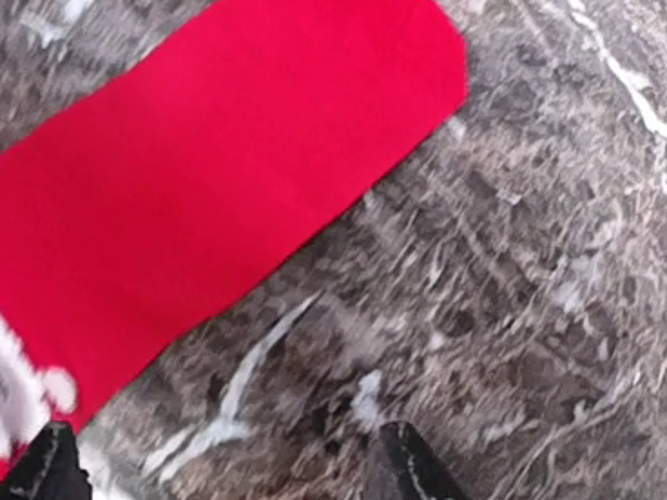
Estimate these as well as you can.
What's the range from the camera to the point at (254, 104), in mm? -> 184
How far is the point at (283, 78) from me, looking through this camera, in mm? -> 188
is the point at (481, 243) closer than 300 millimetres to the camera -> Yep
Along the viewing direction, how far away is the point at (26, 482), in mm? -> 59
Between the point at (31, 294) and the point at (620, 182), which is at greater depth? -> point at (620, 182)
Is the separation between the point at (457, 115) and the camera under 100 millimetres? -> Nope
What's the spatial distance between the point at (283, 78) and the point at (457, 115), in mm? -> 61
